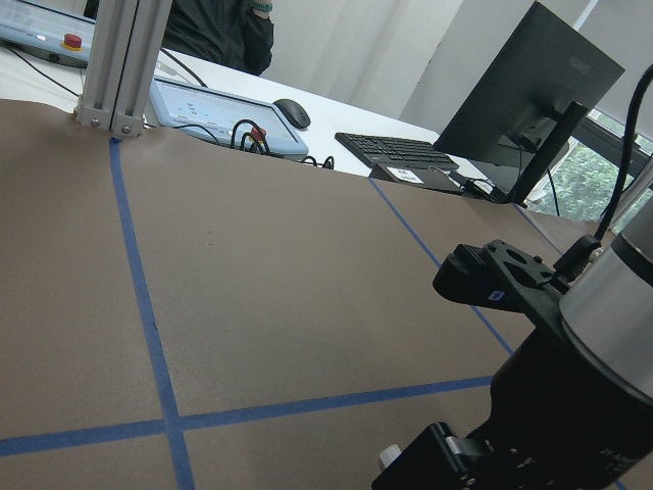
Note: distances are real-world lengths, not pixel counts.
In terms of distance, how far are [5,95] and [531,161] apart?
1043 millimetres

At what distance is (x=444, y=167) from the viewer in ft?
4.458

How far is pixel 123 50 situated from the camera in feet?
1.608

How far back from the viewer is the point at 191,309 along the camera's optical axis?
38.5 centimetres

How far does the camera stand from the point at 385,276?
1.842 ft

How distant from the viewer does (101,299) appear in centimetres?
35.4

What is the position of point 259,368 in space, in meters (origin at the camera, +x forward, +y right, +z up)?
(0.368, -0.052, -0.094)

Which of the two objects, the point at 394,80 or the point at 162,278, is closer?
the point at 162,278

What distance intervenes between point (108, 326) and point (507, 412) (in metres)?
0.268

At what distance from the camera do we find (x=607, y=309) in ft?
0.702

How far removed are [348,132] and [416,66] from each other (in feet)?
4.069

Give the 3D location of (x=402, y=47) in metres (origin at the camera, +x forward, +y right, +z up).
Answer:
(2.349, 0.376, 0.990)

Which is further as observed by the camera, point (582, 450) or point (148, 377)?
point (148, 377)

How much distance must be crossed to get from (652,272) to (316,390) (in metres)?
0.250

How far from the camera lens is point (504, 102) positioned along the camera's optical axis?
3.212ft

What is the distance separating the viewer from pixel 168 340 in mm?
352

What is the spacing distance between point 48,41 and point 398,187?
2.226 ft

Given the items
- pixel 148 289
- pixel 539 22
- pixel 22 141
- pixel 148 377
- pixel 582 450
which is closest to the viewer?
pixel 582 450

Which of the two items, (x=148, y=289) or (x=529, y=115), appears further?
(x=529, y=115)

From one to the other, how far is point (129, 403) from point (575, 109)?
107.1 centimetres

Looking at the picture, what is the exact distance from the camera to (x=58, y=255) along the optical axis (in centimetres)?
36.9

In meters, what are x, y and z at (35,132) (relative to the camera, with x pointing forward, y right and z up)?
(0.480, -0.297, 0.117)

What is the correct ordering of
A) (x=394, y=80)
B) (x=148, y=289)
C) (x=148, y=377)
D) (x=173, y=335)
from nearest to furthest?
1. (x=148, y=377)
2. (x=173, y=335)
3. (x=148, y=289)
4. (x=394, y=80)
